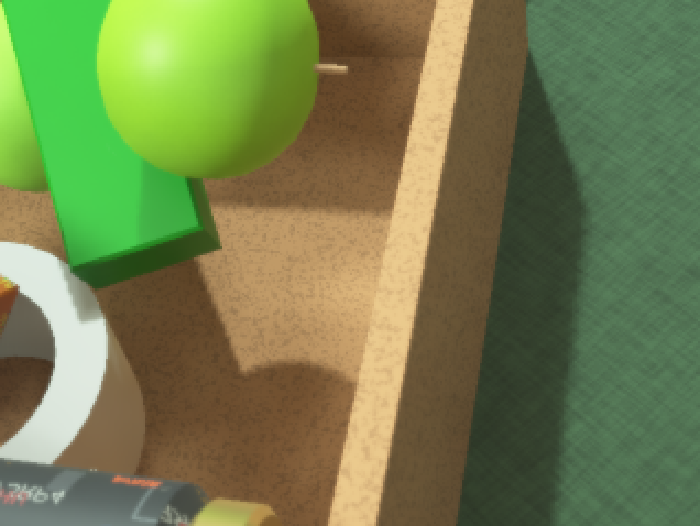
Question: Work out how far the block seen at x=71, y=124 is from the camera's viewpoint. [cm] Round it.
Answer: 46cm

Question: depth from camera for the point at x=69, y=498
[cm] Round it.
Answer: 31cm

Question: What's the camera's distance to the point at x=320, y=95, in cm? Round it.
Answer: 57cm

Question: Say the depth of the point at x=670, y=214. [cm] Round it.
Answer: 51cm

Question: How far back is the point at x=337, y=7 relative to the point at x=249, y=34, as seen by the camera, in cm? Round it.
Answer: 16cm

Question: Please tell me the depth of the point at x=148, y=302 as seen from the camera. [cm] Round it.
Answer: 52cm

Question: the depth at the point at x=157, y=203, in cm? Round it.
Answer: 45cm

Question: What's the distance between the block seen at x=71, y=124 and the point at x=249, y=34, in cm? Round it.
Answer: 9cm

